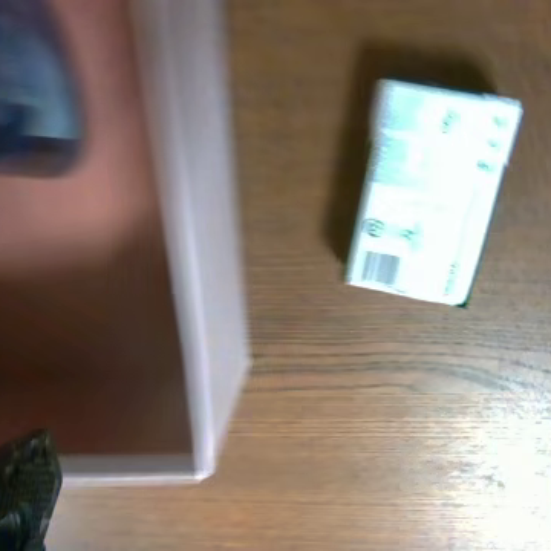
How long is the box at (443, 129), measured along its longest visible side? Answer in a sentence.
It measures roughly 8.5 centimetres.
Planning a pinch grasp on the box at (443, 129): how wide is it? Answer in a sentence.
I'd put it at 5.3 centimetres.
